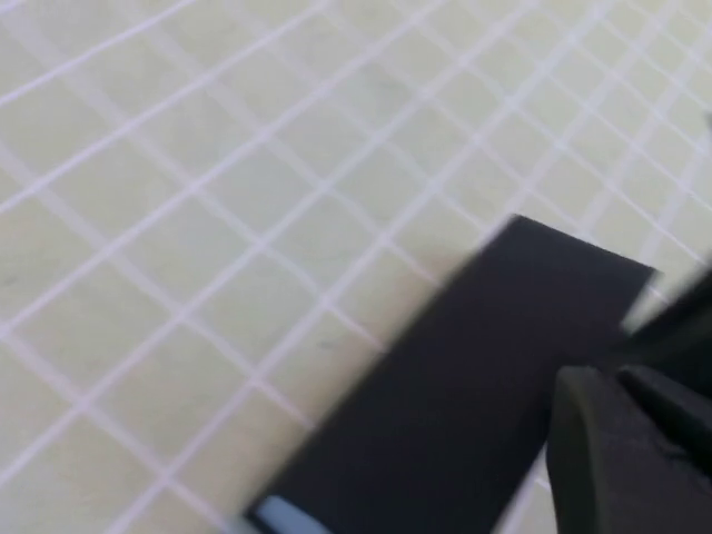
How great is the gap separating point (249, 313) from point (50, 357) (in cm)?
7.5

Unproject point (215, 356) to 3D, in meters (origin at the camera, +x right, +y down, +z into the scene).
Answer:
(-0.053, 0.031, 0.259)

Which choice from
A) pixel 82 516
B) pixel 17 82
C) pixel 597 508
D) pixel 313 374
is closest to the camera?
pixel 597 508

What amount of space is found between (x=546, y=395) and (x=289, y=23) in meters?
0.251

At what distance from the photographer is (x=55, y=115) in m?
0.293

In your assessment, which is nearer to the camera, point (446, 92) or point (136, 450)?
point (136, 450)

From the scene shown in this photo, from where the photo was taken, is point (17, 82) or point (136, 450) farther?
point (17, 82)

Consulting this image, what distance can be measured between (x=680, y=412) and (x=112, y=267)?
0.221 meters

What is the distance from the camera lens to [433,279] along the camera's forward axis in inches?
12.51

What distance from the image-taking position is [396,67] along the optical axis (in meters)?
0.389

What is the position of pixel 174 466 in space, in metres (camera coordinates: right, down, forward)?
(-0.062, 0.066, 0.235)

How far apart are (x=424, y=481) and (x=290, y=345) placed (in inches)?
3.28

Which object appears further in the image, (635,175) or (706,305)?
(635,175)

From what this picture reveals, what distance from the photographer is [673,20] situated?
52.4 centimetres

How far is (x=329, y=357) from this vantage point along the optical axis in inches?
10.94

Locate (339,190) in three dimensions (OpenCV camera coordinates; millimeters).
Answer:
(-6, -42, 324)

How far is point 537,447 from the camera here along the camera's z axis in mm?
235

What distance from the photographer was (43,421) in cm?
22.7

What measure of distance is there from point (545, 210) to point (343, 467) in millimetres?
217

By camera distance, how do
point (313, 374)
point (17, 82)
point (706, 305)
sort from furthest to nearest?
1. point (17, 82)
2. point (313, 374)
3. point (706, 305)

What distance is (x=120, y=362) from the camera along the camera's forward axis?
246 mm

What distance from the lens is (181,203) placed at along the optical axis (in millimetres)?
288

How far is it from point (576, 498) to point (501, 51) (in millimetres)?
408
